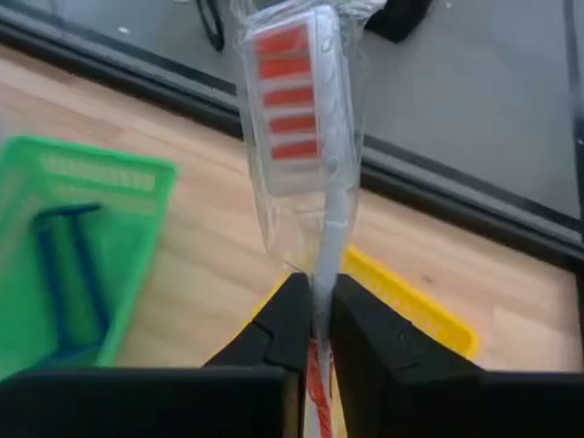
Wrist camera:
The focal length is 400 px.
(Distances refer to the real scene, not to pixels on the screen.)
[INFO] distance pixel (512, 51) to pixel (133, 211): 264.8cm
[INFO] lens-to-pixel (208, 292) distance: 27.6cm
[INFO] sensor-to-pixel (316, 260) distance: 11.5cm
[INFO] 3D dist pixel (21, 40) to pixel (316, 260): 42.3cm
